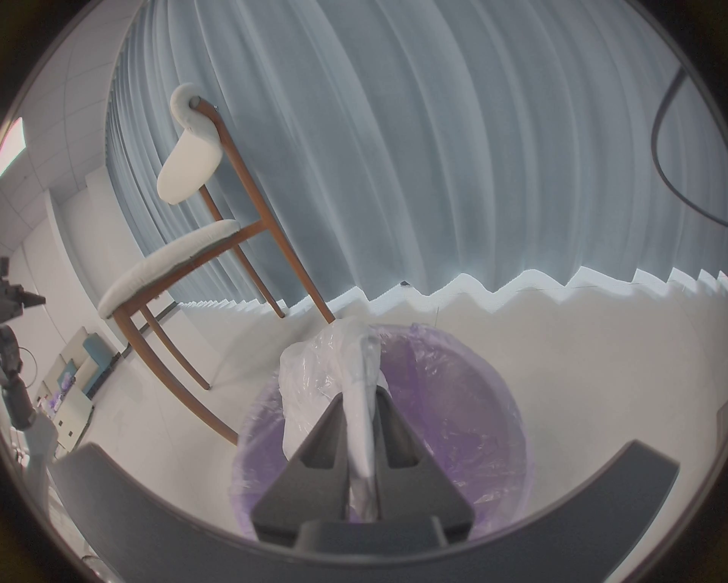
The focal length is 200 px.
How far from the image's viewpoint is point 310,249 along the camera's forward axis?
0.657 meters

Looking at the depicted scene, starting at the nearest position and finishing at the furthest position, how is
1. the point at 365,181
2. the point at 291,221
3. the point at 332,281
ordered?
the point at 365,181
the point at 291,221
the point at 332,281

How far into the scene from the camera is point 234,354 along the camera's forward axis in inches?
28.13

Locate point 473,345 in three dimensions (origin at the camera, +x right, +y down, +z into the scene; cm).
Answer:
(25.3, 12.4, 40.2)

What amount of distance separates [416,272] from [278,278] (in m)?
0.554

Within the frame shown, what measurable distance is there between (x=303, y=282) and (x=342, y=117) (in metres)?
0.456

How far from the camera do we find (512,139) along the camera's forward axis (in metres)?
0.291

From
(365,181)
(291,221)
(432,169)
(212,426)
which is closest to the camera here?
(212,426)

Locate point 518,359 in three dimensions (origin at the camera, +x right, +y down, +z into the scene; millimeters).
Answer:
(319, 138, 323)

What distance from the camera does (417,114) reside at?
334mm

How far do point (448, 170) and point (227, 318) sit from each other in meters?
1.315

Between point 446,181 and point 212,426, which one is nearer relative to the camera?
point 212,426

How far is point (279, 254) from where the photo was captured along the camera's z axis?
74.2 cm

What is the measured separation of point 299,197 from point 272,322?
0.547 m

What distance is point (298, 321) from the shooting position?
29.82 inches

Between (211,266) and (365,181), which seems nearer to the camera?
(365,181)

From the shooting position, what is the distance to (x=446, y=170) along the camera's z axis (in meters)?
0.406

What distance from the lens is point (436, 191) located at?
16.80 inches

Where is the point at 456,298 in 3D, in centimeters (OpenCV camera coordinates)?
(27.9, 2.1, 54.9)

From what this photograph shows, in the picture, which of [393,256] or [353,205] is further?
[393,256]

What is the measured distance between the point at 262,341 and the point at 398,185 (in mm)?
727

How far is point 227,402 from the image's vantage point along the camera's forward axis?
1.623 feet

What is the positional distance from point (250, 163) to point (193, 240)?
35.6 centimetres
